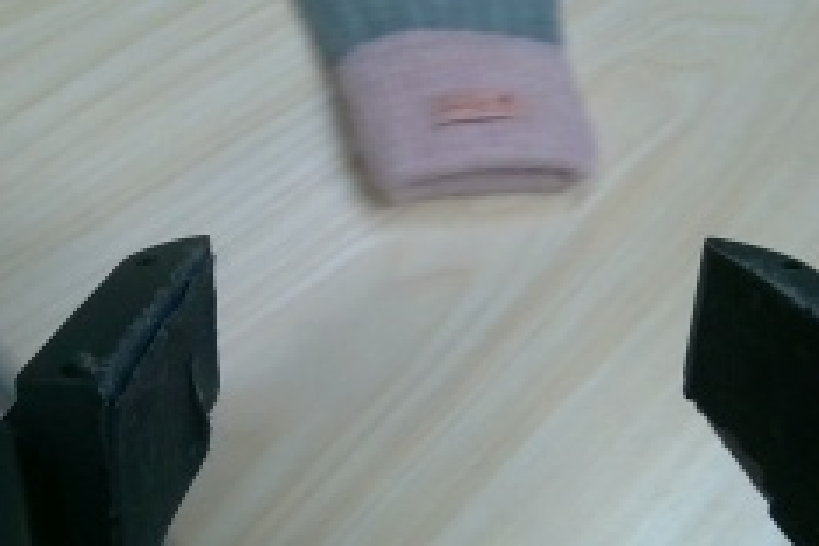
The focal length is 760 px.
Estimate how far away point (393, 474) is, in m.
0.210
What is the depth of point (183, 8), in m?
0.264
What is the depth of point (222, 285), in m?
0.224
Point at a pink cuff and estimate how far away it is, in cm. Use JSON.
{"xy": [467, 124], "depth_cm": 24.0}
